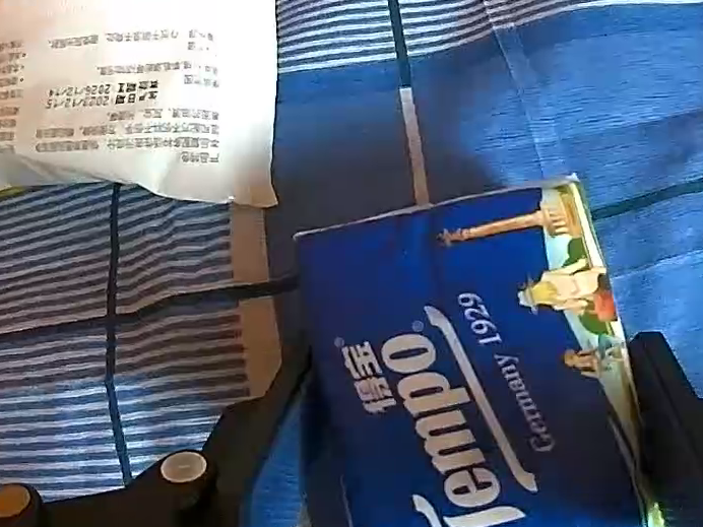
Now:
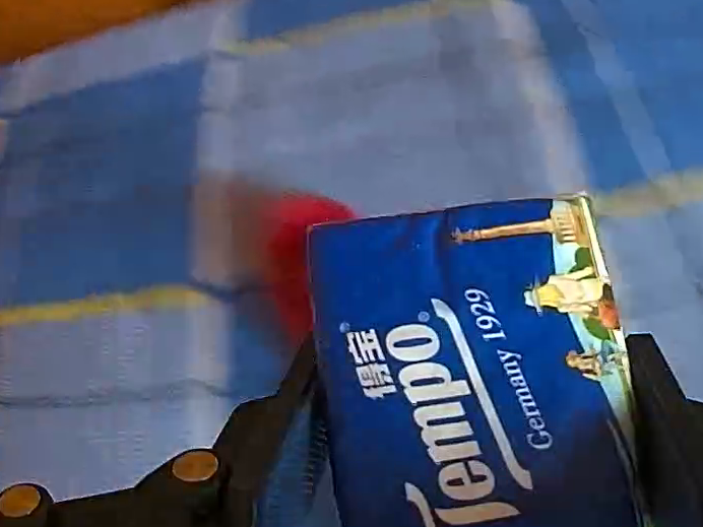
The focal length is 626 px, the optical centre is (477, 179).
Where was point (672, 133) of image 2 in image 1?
out of view
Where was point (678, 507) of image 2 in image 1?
on the gripper
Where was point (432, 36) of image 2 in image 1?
out of view
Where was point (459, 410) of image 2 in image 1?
moved
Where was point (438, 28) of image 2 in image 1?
out of view
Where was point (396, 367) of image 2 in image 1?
moved
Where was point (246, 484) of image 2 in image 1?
on the gripper
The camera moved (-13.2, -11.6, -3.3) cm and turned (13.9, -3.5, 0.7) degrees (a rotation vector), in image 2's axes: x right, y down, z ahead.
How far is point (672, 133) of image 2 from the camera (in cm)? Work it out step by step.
Match in image 1: out of view, so can't triangulate
Depth ≈ 29.8 cm
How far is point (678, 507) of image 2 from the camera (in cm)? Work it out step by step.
Match in image 1: it moves with the camera, so can't triangulate
Depth ≈ 7.4 cm
